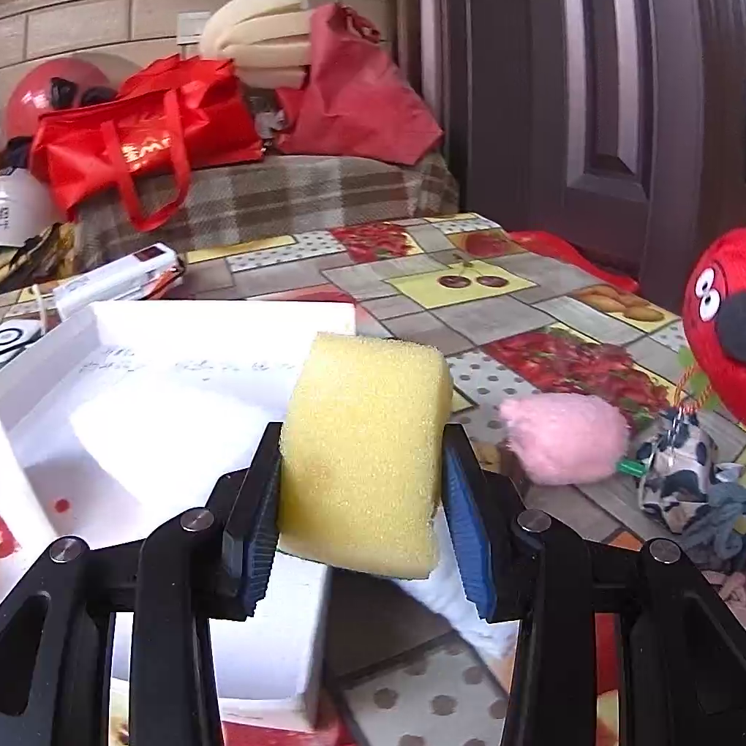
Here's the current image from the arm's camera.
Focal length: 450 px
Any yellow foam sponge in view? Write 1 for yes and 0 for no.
1
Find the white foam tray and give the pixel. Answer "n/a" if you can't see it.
<222, 319>
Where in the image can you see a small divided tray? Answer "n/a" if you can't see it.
n/a
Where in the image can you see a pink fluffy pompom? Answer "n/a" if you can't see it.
<562, 440>
